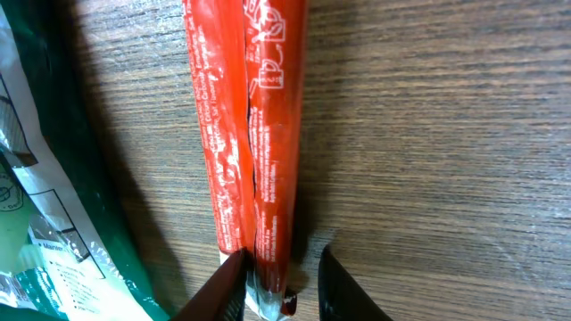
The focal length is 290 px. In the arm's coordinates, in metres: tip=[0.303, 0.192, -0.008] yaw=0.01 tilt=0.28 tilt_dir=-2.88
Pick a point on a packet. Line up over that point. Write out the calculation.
Packet: pixel (74, 276)
Spot straight below the gripper: (281, 265)
Gap right in the image ≈ -0.090 m
Gap up in the image ≈ -0.028 m
Image right, in the arm's axes = (cos(yaw), sin(yaw)) = (cos(0.01), sin(0.01)) = (1.000, 0.010)
Image up, in the arm's axes = (-sin(yaw), cos(yaw)) = (-0.010, 1.000)
Move = gap right · image right + gap up · image up = -0.090 · (1.000, 0.010) + (-0.028) · (-0.010, 1.000) = (-0.090, -0.029) m
Goal = tip + move = (0.303, 0.192) + (-0.090, -0.029) = (0.213, 0.163) m
Distance to move = √((-0.090)² + (-0.029)²) = 0.095 m
Lined up to begin with (within 0.02 m)? 0.095 ≥ 0.02, so no
